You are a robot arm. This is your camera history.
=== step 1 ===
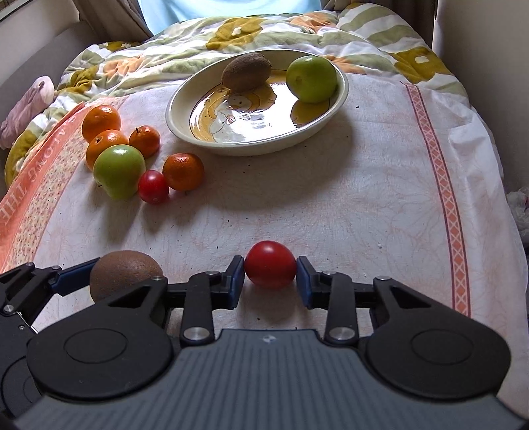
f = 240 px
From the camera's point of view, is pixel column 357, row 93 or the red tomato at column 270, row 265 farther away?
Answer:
pixel column 357, row 93
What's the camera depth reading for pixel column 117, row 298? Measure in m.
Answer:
about 0.072 m
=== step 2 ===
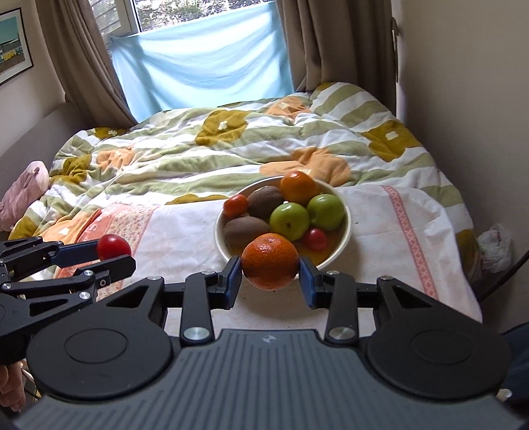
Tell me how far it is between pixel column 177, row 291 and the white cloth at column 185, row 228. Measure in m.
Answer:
about 0.348 m
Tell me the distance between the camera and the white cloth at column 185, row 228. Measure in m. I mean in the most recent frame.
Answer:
about 0.424 m
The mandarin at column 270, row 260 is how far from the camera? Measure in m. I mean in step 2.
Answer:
about 0.131 m
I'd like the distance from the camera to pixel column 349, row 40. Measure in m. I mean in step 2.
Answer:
about 0.971 m
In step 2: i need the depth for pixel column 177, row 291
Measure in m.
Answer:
about 0.092 m
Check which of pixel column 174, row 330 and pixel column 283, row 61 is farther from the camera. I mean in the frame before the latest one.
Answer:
pixel column 283, row 61
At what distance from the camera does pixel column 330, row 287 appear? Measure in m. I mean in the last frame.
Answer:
about 0.098 m
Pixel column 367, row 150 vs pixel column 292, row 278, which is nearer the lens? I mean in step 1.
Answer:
pixel column 292, row 278
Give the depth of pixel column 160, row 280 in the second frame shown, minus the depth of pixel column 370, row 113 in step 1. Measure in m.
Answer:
-0.148 m
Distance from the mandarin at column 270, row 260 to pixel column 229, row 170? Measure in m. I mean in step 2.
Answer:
about 0.713 m
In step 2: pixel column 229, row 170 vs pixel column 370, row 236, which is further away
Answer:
pixel column 229, row 170
